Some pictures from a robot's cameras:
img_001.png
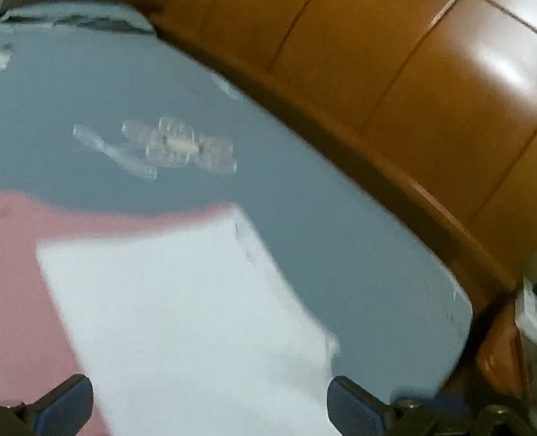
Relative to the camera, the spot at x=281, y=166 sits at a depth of 657 mm.
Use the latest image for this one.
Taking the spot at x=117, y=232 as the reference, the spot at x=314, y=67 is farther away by 484 mm.
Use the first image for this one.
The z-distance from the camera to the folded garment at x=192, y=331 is 284 mm.
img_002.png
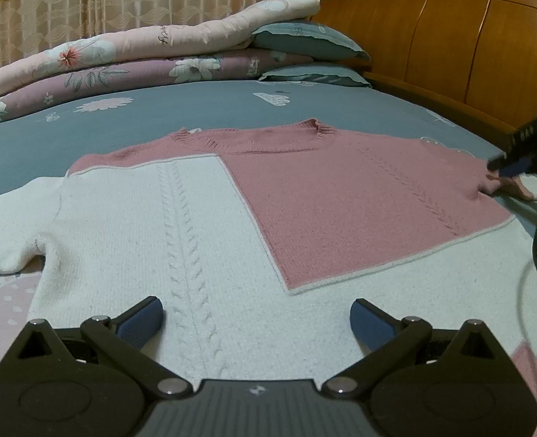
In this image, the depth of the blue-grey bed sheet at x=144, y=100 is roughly 591 mm.
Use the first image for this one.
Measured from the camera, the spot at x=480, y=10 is 630 mm away.
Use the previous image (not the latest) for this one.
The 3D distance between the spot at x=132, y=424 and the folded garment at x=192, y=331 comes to 90 mm.
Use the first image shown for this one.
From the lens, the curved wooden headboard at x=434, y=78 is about 669 mm away.
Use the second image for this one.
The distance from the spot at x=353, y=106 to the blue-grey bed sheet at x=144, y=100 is 486 mm.
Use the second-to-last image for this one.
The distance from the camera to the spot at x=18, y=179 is 347 mm.
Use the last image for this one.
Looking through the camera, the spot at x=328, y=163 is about 309 mm away.
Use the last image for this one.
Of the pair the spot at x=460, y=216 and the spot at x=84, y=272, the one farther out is the spot at x=460, y=216.
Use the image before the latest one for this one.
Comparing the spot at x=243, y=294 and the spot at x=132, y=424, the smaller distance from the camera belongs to the spot at x=132, y=424.
